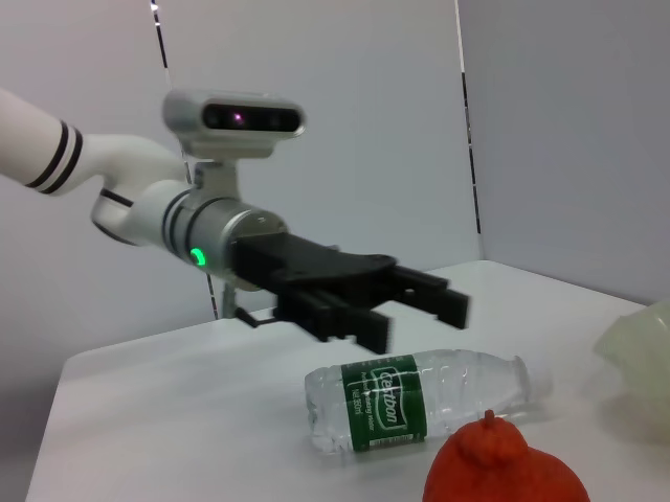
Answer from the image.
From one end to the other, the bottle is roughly 17.5 cm.
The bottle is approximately 5.9 cm in width.
